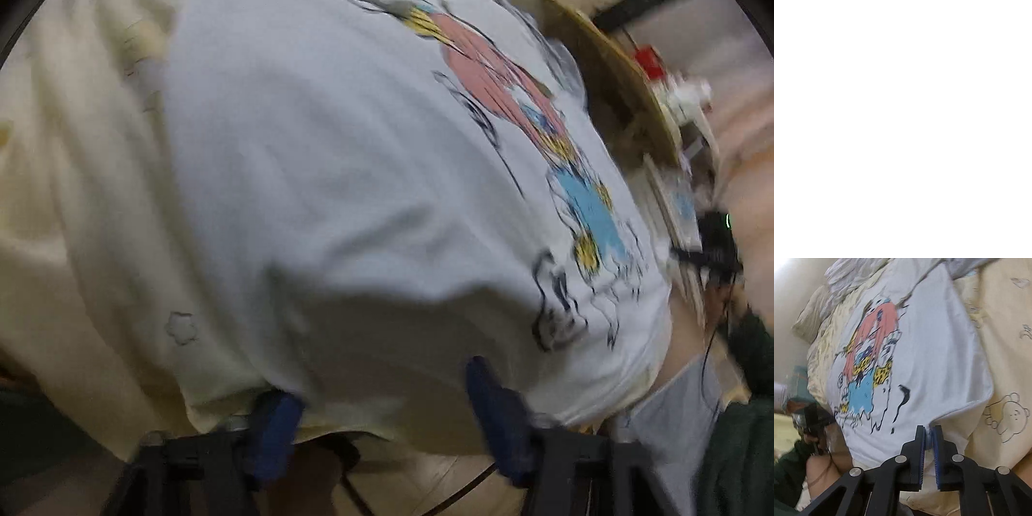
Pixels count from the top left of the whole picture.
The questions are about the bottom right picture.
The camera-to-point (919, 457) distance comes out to 8.5 centimeters.
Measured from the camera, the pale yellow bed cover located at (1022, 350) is 11.3 centimeters away.
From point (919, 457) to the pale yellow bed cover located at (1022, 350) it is 14.3 centimeters.
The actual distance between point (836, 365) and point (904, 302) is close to 37.0 centimeters.
